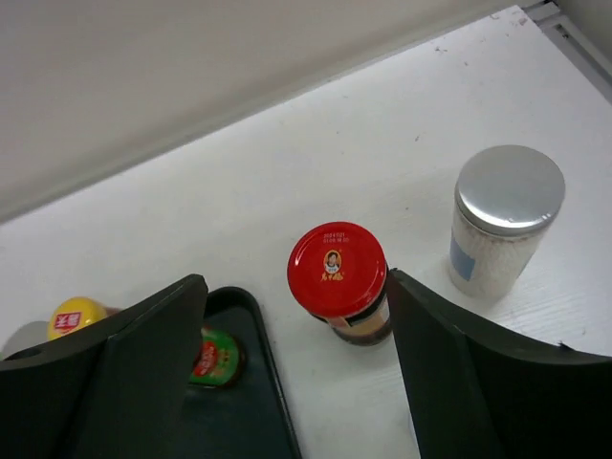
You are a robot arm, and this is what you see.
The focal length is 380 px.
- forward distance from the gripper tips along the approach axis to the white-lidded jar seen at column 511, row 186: 80 millimetres
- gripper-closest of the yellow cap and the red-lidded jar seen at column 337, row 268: the red-lidded jar
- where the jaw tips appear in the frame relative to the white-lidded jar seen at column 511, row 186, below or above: below
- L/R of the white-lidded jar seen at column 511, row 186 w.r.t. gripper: right
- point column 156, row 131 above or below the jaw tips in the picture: above
